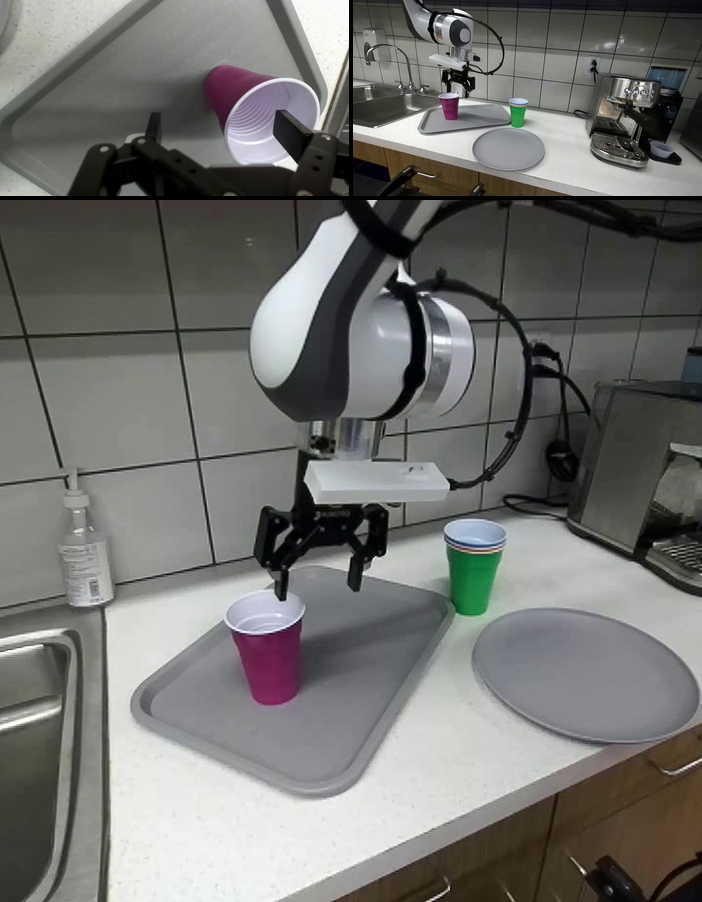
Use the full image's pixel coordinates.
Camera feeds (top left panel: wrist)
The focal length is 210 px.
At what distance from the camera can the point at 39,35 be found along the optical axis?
247 mm

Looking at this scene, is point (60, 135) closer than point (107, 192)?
No

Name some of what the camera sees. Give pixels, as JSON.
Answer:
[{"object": "cup", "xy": [234, 83]}]

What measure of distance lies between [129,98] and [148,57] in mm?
64

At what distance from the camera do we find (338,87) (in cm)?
32.9

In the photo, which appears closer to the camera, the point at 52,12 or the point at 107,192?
the point at 107,192

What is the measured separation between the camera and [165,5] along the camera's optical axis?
253 millimetres

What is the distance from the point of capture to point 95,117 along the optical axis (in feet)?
0.982

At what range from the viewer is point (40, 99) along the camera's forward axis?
0.278 m

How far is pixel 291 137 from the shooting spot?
0.135 meters

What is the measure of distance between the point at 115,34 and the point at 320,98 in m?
0.317

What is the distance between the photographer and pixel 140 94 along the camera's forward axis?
296mm

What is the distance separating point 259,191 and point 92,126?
0.269 meters

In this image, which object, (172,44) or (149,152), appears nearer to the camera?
(149,152)

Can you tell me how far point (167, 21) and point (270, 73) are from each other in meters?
0.167

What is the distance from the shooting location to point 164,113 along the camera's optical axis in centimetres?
31.2

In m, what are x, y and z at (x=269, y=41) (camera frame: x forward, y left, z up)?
(0.290, -0.131, 0.079)

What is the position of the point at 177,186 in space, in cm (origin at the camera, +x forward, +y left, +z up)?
(8.5, -0.1, -3.6)
